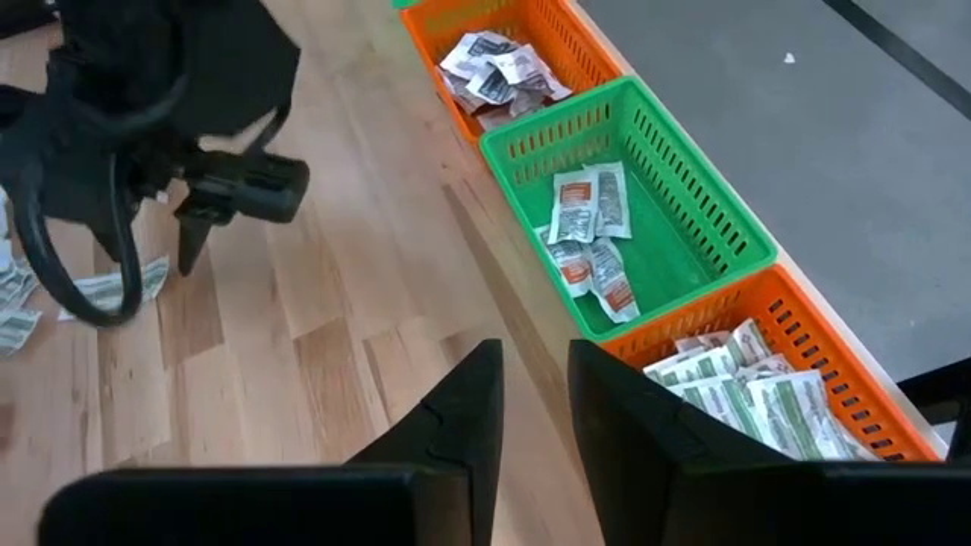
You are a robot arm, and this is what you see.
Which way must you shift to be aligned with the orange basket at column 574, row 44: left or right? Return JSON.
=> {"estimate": "right"}
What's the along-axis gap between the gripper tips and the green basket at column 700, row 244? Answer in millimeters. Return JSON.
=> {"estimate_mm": 198}
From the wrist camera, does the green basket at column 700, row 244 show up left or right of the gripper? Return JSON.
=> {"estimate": "right"}
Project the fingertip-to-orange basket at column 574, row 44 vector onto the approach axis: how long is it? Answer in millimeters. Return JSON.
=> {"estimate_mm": 300}
